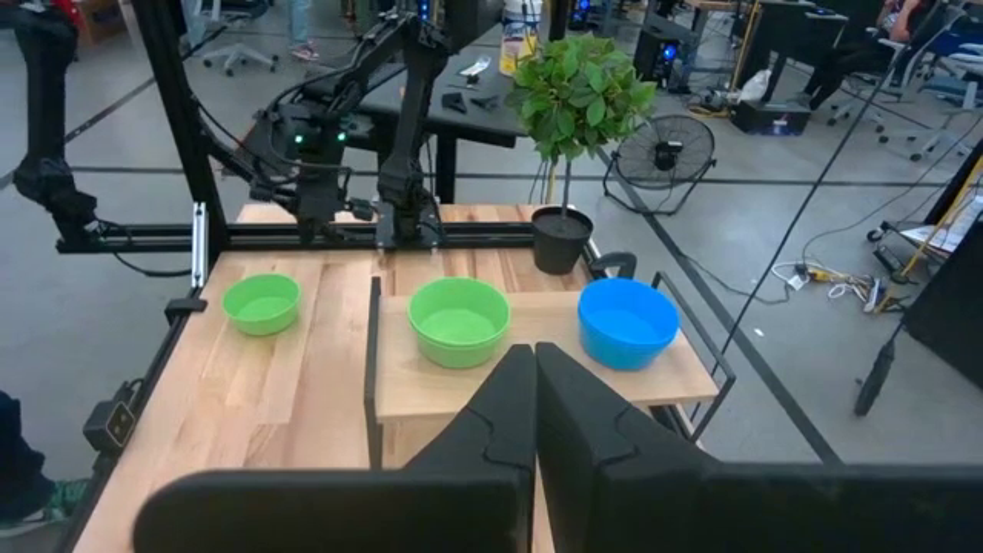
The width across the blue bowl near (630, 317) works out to 11.4 centimeters.
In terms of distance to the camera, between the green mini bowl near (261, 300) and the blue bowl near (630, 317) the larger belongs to the green mini bowl.
